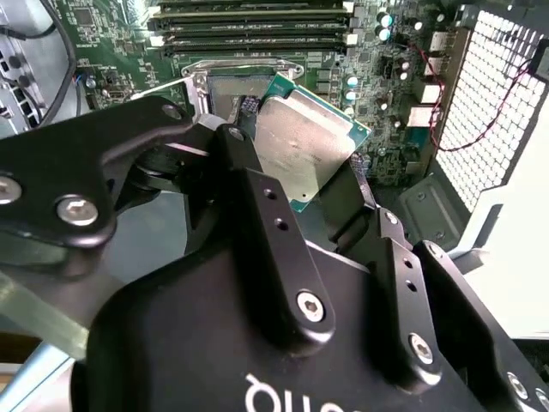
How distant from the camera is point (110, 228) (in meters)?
0.063

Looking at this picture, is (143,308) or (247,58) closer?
(143,308)

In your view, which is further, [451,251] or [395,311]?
[451,251]

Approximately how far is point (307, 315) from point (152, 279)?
1.18 inches

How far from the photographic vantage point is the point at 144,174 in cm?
10.0

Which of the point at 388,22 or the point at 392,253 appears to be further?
the point at 388,22

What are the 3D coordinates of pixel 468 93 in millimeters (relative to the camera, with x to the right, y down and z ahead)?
(133, -75, 228)

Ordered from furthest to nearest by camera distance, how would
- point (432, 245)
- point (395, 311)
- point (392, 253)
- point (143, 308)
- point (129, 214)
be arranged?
point (129, 214), point (432, 245), point (392, 253), point (395, 311), point (143, 308)

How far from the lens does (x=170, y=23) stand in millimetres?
256

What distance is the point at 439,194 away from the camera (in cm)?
26.2

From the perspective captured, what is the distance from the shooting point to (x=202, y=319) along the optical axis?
0.200 feet

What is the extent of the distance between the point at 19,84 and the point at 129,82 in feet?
0.341

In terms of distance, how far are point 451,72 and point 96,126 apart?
0.834ft

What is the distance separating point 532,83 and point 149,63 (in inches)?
10.38

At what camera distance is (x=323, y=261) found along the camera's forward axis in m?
0.092

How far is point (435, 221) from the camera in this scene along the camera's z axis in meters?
0.248

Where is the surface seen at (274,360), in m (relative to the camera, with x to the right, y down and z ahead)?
(0.000, 0.028, 0.061)

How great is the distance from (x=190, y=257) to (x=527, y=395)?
0.087m

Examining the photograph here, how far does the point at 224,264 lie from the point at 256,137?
80 mm

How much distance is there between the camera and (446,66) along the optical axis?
25.7 cm

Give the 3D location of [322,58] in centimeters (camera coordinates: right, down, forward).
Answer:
(4.1, -11.8, 27.3)

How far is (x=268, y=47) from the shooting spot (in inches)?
10.57

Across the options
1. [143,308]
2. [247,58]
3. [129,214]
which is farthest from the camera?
[129,214]
